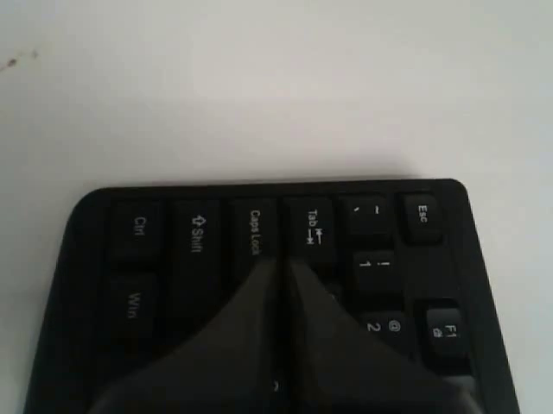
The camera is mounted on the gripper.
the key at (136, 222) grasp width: 0.017 meters
